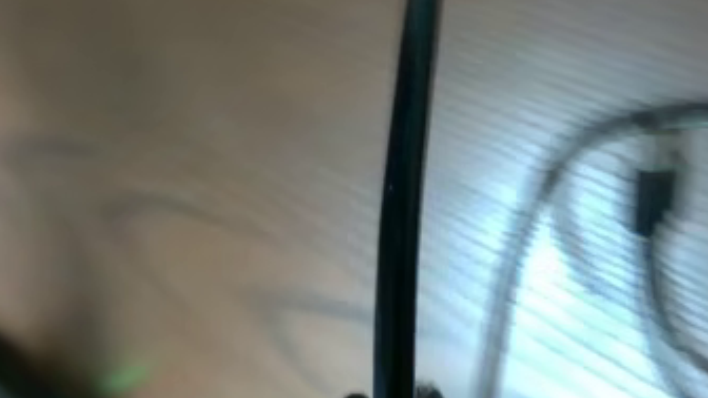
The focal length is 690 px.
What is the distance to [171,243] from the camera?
1.186 feet

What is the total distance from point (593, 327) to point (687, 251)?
4.5cm

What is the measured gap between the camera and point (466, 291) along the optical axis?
0.882 ft

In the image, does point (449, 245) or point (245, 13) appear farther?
point (245, 13)

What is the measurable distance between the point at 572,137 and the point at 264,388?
8.37 inches

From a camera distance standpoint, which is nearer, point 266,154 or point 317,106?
point 317,106

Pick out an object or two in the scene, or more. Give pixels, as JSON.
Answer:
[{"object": "cord", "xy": [403, 144]}]

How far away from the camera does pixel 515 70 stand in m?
0.23

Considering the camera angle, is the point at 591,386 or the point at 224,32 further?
the point at 224,32

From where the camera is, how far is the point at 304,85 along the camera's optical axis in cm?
28.1

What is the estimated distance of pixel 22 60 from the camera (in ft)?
1.26

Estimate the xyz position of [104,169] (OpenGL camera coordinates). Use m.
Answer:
(-0.134, 0.016, -0.373)

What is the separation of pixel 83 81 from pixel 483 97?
8.76 inches

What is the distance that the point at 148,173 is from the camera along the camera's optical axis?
0.35 m

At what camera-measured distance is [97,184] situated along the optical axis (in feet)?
1.25

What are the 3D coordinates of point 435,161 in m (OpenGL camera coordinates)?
(0.031, 0.014, -0.258)

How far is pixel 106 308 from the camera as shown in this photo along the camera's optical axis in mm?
416

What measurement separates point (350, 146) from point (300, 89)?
0.03 meters
